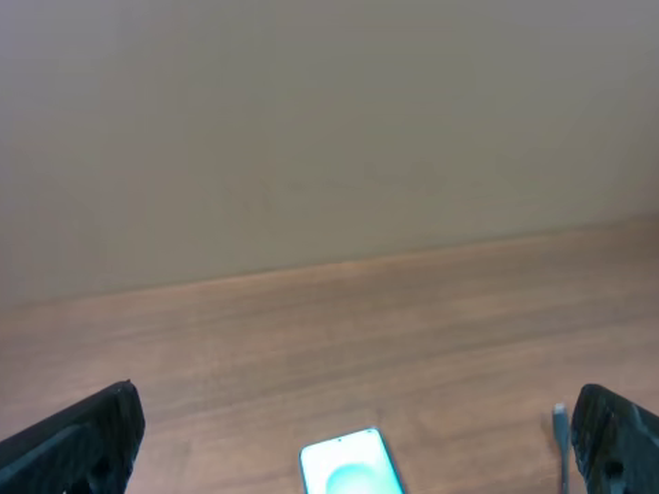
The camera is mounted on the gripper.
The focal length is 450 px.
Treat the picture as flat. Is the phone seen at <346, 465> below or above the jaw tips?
below
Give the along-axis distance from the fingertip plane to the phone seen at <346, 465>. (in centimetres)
16.7 centimetres
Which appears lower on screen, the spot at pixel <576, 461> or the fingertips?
the spot at pixel <576, 461>
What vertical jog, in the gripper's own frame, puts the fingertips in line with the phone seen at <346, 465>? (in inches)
down: 9.2 inches
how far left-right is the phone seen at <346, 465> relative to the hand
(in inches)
left: 0.5 inches
